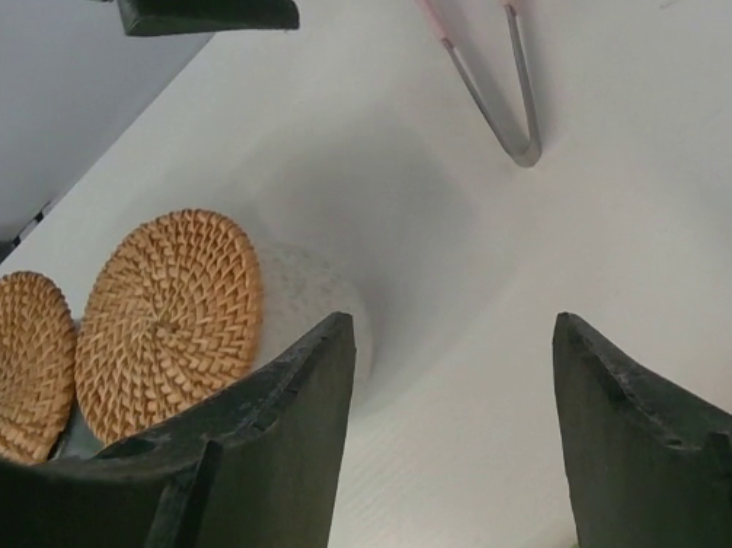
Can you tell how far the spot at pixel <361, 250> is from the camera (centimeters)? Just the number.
33.0
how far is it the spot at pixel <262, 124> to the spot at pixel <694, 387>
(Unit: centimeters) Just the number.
29.0
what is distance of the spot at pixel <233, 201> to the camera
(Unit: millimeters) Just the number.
395
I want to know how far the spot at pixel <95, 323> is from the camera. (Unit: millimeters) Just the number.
279
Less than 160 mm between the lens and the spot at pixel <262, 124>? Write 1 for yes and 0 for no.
0
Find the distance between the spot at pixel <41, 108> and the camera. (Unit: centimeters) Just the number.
52.7
